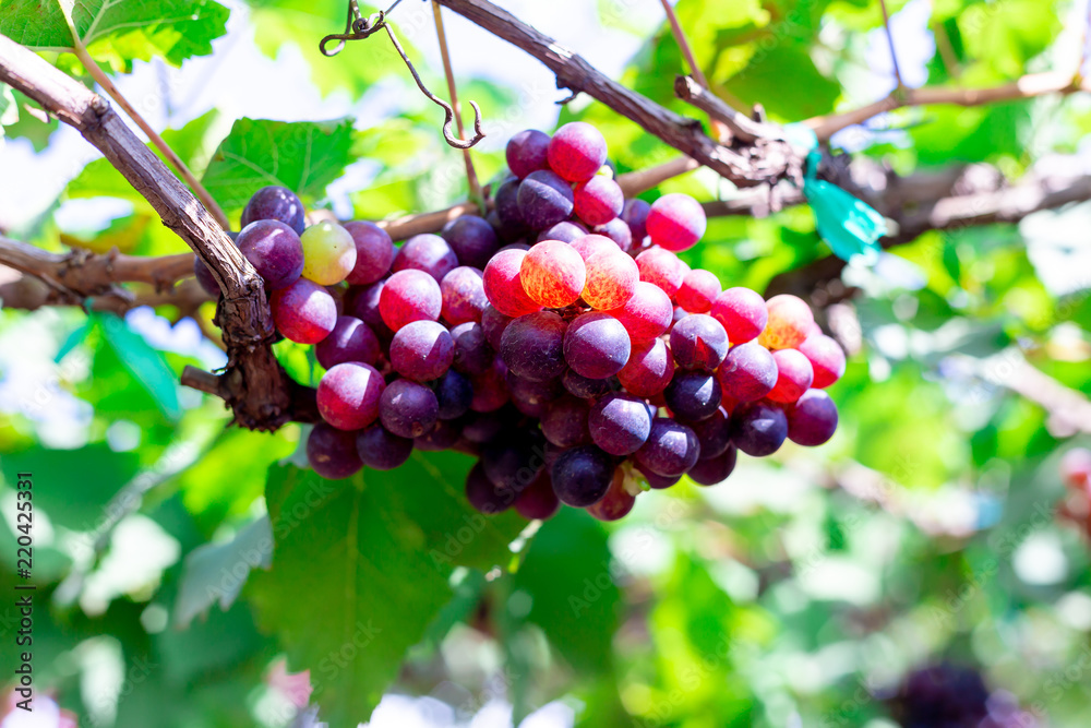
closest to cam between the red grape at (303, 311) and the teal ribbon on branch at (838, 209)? Should be the red grape.
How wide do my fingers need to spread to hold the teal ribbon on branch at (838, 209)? 0.6 inches or so.
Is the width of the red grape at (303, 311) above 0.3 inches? yes
